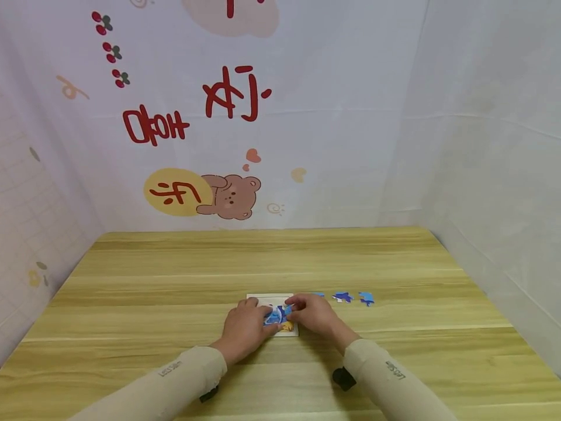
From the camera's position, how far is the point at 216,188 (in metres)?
0.719

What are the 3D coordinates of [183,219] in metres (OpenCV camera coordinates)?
(-0.284, 0.030, 0.781)

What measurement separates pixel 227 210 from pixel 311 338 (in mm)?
424

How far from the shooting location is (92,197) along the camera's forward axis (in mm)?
683

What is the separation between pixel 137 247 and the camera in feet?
2.422

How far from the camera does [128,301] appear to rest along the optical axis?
60.5 cm

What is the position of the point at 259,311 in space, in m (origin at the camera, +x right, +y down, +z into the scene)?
(-0.042, 0.216, 0.526)

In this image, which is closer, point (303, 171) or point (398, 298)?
point (398, 298)

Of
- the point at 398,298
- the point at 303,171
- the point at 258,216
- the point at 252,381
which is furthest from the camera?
the point at 258,216

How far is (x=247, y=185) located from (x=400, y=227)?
0.492 m

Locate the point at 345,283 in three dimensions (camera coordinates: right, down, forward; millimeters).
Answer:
(158, 198, 676)

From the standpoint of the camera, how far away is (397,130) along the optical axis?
0.677 metres

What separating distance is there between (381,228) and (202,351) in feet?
2.108

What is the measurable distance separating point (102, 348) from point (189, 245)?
0.321 m

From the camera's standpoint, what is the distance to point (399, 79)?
1.982 feet

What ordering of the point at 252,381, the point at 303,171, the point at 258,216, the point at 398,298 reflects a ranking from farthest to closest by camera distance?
the point at 258,216, the point at 303,171, the point at 398,298, the point at 252,381

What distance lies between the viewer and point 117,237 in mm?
762

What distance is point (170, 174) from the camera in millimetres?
680

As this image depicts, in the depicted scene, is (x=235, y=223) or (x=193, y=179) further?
(x=235, y=223)

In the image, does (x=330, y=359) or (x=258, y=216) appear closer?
(x=330, y=359)

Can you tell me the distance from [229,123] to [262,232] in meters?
0.369

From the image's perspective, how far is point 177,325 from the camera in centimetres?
57.1

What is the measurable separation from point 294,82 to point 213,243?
0.502 m
